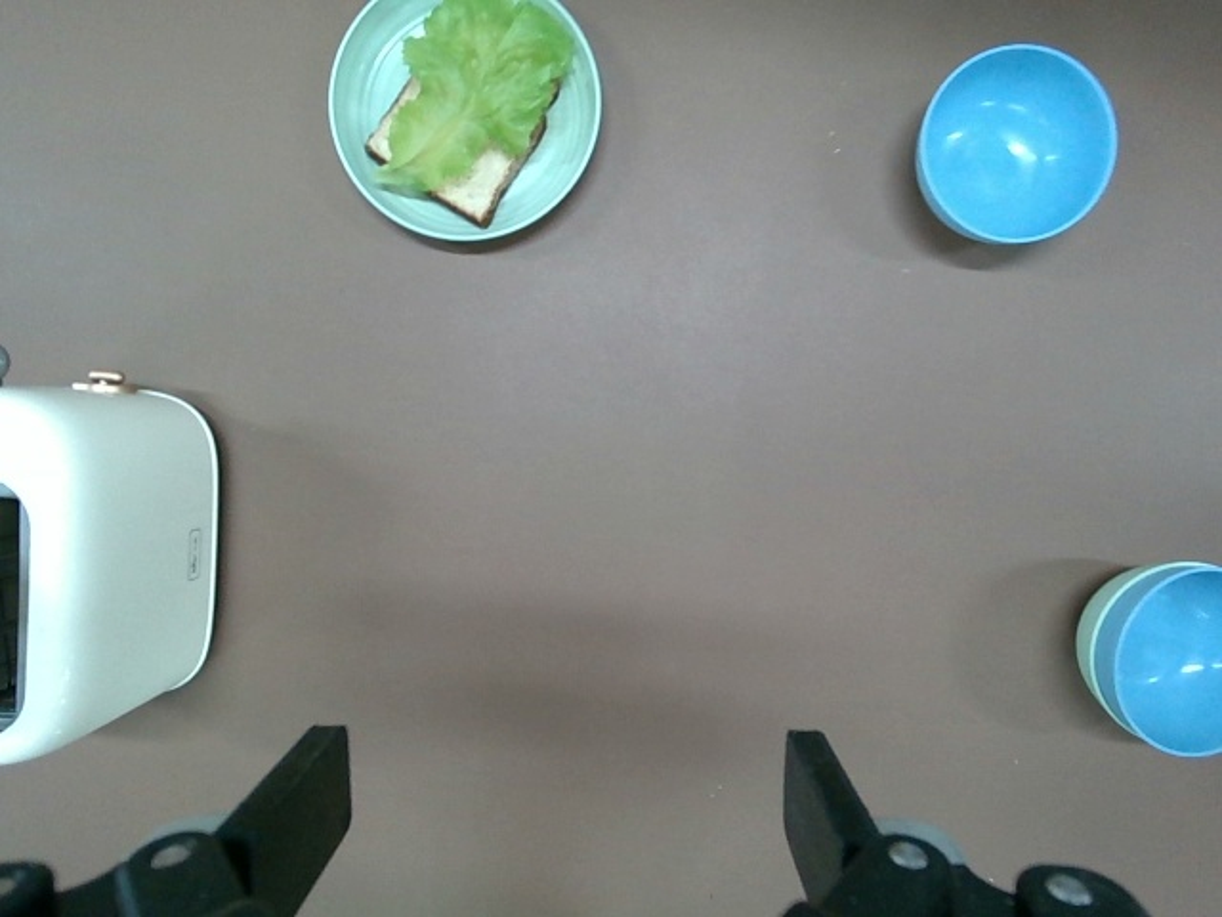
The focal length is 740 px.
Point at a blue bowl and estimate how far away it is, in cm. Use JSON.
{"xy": [1175, 660], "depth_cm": 57.0}
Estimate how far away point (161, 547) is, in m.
0.505
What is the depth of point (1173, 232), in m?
0.556
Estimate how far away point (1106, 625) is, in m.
0.526
